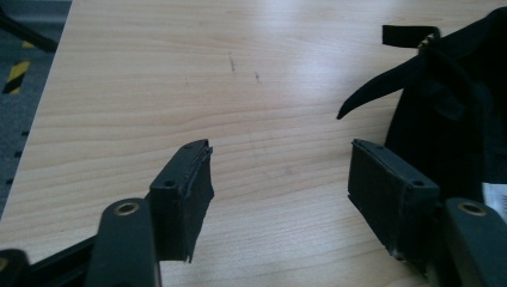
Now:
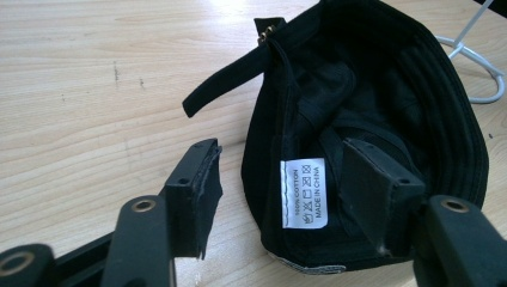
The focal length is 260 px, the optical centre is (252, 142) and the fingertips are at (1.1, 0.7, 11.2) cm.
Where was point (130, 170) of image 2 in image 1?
[257, 164]
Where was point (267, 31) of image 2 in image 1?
[427, 40]
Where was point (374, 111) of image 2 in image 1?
out of view
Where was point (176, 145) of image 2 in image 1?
[298, 144]
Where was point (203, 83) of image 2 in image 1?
[359, 89]
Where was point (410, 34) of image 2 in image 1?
out of view
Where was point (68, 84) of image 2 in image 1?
[190, 69]
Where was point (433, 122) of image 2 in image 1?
out of view
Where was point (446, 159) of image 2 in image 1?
out of view
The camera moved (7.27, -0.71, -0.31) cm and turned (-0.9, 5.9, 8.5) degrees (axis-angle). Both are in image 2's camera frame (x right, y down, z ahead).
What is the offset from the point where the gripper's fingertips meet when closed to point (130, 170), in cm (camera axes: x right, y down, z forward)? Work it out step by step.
Match in image 1: (257, 164)
Lens distortion: small
With the camera's turn undone = (257, 164) rotated by (0.9, -5.9, -8.5) degrees = (233, 161)
Parallax in x = 233 - 130 = 103 px
Pixels from centre = 233 - 252 = -19 px
Depth = (focal length * move right - pixels from centre * move ahead) / parallax = (260 * 7.27 - (-19) * (-0.31)) / 103 = (1890.2 - 5.89) / 103 = 1884.31 / 103 = 18.3 cm
Right of the camera = (x - centre x) * depth / focal length = (130 - 252) * 18.3 / 260 = -8.6 cm
Down from the camera = (y - centre y) * depth / focal length = (170 - 142) * 18.3 / 260 = 2.0 cm
Offset = (right, down, depth) - fingertips = (-8.6, 2.0, 18.3) - (1.1, 0.7, 11.2) = (-9.7, 1.3, 7.1) cm
Between the fingers? no
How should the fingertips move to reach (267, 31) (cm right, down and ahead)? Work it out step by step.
Match in image 1: (427, 40)
Lens distortion: small
With the camera's turn undone = (427, 40) rotated by (0.9, -5.9, -8.5) degrees = (376, 20)
Parallax in x = 376 - 267 = 109 px
Pixels from centre = 376 - 252 = 124 px
Depth = (focal length * move right - pixels from centre * move ahead) / parallax = (260 * 7.27 - 124 * (-0.31)) / 109 = (1890.2 - (-38.44)) / 109 = 1928.64 / 109 = 17.7 cm
Right of the camera = (x - centre x) * depth / focal length = (267 - 252) * 17.7 / 260 = 1.0 cm
Down from the camera = (y - centre y) * depth / focal length = (31 - 142) * 17.7 / 260 = -7.6 cm
Offset = (right, down, depth) - fingertips = (1.0, -7.6, 17.7) - (1.1, 0.7, 11.2) = (-0.1, -8.3, 6.5) cm
Between the fingers? no
